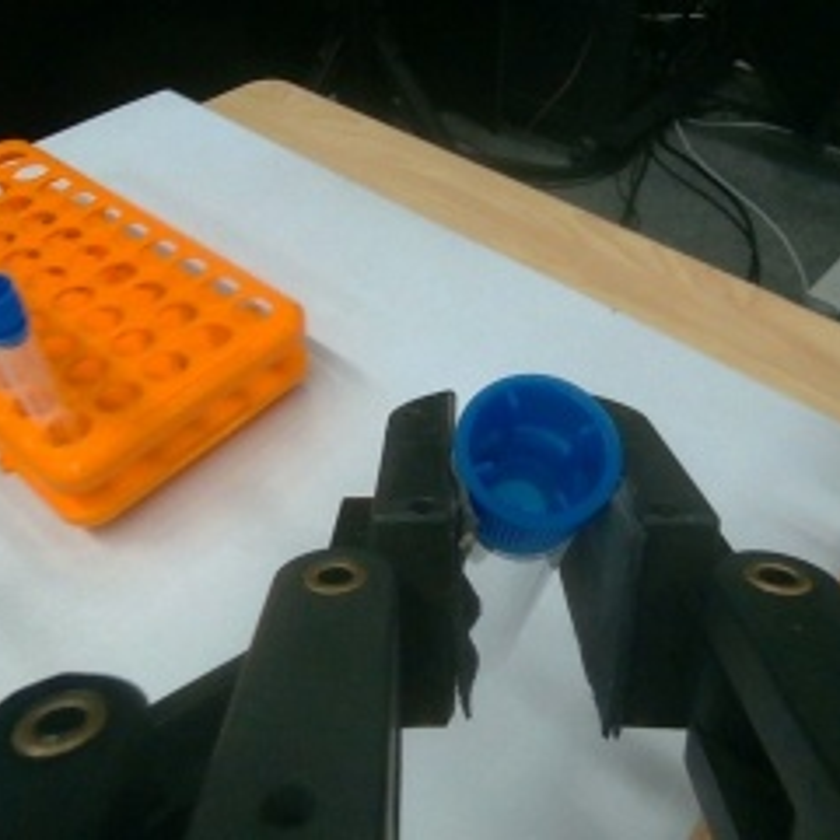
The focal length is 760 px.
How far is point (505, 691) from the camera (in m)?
0.26
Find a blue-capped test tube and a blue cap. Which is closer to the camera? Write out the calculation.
Blue-capped test tube: pixel (12, 362), depth ≈ 24.5 cm
Blue cap: pixel (537, 446), depth ≈ 9.0 cm
Comparison: 9.0 < 24.5
Answer: blue cap
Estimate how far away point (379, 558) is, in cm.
7.2
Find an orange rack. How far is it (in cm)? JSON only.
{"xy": [166, 334], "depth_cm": 31.5}
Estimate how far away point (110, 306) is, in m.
0.33
